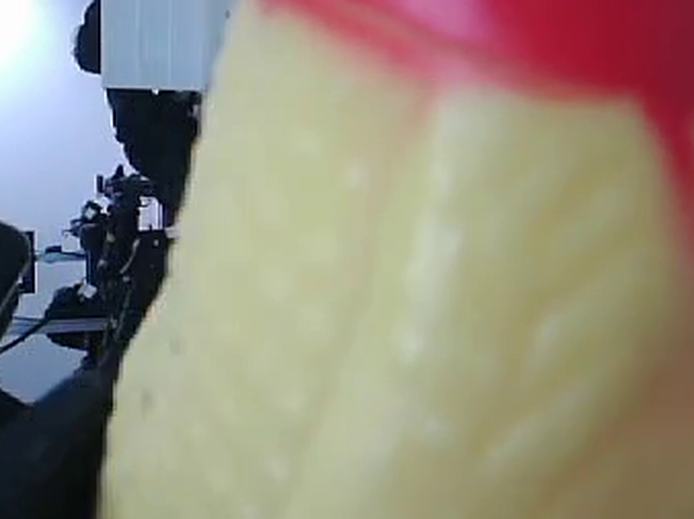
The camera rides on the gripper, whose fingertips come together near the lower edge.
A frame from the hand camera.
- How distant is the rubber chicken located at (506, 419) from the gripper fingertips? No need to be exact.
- ~6 cm
